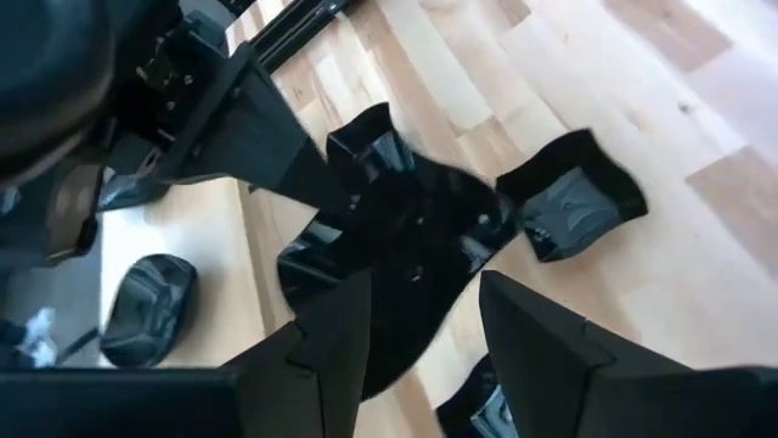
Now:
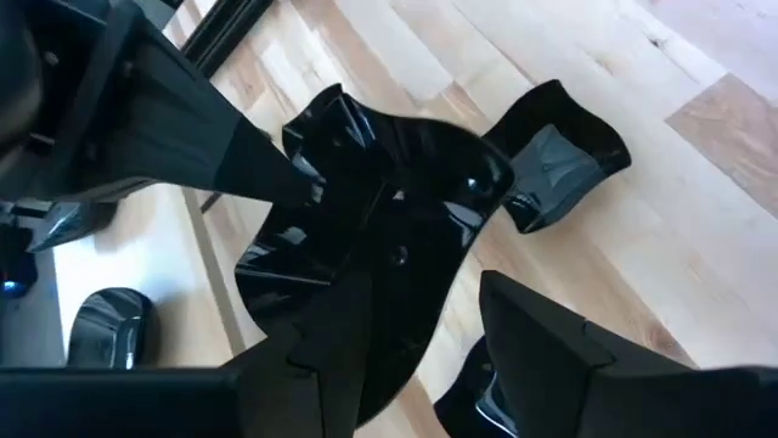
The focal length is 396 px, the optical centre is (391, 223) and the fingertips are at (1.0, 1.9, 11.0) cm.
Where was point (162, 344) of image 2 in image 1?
[198, 314]
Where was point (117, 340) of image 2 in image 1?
[156, 303]
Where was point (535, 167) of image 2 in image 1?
[558, 204]
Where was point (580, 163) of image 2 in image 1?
[600, 207]
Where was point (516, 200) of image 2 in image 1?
[534, 232]
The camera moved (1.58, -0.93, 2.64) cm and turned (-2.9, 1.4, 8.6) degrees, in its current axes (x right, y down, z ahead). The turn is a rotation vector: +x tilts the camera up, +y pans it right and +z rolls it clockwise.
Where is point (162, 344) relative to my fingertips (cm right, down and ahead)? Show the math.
Match in image 1: (198, 314)
Lens distortion: small
Corrected for the turn = (198, 314) rotated by (2.9, -1.4, -8.6) degrees = (203, 323)
Parallax in x = 203 - 162 = 41 px
Pixels from centre = 203 - 391 = -188 px
Depth = (focal length * move right - pixels from centre * move ahead) / parallax = (396 * 1.58 - (-188) * 2.64) / 41 = (625.68 - (-496.32)) / 41 = 1122 / 41 = 27.4 cm
Right of the camera ~ -16.1 cm
Down from the camera ~ 8.5 cm
Offset = (right, down, depth) - fingertips = (-16.1, 8.5, 27.4) - (1.0, 1.9, 11.0) = (-17.1, 6.6, 16.4) cm
Would the fingertips close on that exact spot? no
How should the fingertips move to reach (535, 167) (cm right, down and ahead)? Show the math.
Match in image 1: (558, 204)
Lens distortion: small
Corrected for the turn = (558, 204) rotated by (2.9, -1.4, -8.6) degrees = (541, 160)
Parallax in y = 160 - 167 = -7 px, too small to triangulate
Depth ~ 30.1 cm
Right of the camera = (x - centre x) * depth / focal length = (535 - 391) * 30.1 / 396 = 10.9 cm
Down from the camera = (y - centre y) * depth / focal length = (167 - 223) * 30.1 / 396 = -4.3 cm
Offset = (right, down, depth) - fingertips = (10.9, -4.3, 30.1) - (1.0, 1.9, 11.0) = (9.9, -6.2, 19.1) cm
Would the fingertips close on that exact spot? no
